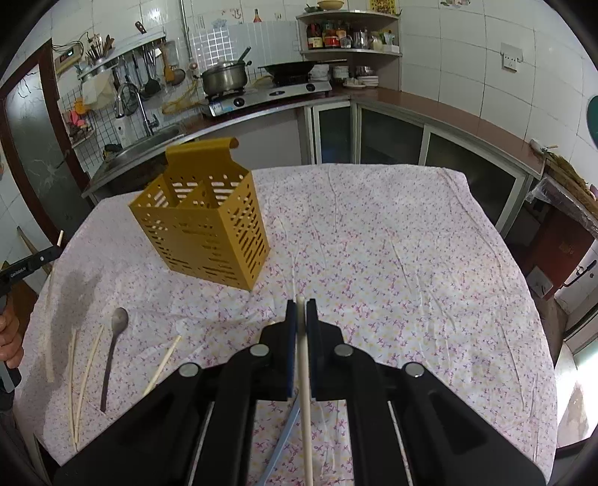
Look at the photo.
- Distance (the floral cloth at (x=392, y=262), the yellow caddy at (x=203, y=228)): 10 inches.
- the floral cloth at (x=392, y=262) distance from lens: 12 inches.
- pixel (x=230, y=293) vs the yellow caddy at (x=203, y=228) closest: The yellow caddy at (x=203, y=228).
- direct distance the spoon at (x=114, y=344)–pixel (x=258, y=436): 10 inches.
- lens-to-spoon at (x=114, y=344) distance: 9 inches.
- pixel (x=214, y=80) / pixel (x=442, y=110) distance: 49 inches.
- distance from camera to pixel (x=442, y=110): 37 inches.
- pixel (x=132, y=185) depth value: 35 inches.
